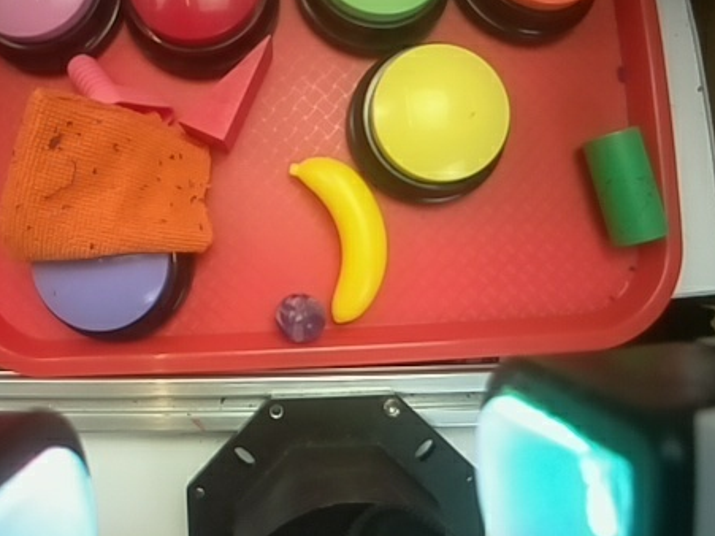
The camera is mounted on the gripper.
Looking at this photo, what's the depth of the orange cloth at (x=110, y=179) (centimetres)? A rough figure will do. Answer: 23 centimetres
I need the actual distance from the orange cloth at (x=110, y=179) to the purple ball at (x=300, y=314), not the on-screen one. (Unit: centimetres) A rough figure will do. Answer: 11 centimetres
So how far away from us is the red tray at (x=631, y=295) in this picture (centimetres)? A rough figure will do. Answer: 29 centimetres
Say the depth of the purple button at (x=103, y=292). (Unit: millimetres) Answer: 259 millimetres
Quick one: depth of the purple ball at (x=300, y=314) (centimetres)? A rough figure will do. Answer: 27 centimetres
